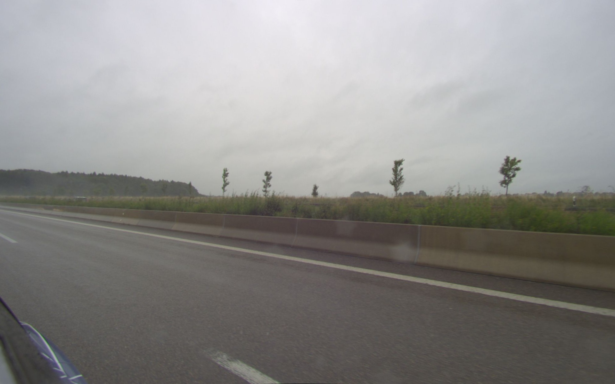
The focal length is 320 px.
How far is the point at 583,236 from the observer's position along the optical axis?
5040mm

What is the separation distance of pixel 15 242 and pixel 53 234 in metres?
2.33

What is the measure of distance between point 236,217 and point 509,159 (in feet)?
81.8

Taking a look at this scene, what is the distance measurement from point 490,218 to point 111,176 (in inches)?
257

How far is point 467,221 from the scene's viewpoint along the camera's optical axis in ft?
20.9

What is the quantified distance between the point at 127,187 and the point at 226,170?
131 ft

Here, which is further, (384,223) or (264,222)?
(264,222)

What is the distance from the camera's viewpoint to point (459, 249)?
624 centimetres

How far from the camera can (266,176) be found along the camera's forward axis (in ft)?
153

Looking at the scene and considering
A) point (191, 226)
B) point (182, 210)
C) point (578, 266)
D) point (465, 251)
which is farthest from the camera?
point (182, 210)

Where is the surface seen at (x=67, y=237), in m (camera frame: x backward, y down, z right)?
(-12.25, 1.73, -9.03)

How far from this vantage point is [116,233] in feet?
44.9

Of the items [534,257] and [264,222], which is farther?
[264,222]

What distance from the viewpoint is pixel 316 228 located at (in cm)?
862

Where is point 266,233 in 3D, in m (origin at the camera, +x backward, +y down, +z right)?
(-9.78, 1.27, -1.11)

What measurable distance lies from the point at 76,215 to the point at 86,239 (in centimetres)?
1402

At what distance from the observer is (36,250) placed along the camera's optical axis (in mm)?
9174

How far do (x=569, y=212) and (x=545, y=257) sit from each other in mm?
1026

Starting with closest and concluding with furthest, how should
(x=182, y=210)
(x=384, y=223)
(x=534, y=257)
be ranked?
(x=534, y=257) → (x=384, y=223) → (x=182, y=210)

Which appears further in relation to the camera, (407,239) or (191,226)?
(191,226)

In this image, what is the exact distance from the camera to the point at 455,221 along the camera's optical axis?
6.55 meters

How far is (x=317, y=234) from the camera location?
334 inches

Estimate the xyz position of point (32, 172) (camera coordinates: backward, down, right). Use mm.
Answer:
(-3632, -203, -3076)
